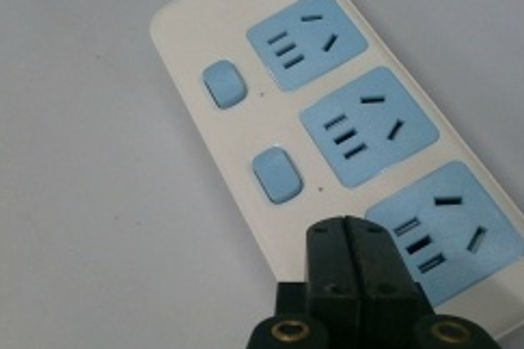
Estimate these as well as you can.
Would you mind estimating how wide the blue switch button at (274, 169) is?
About 0.011m.
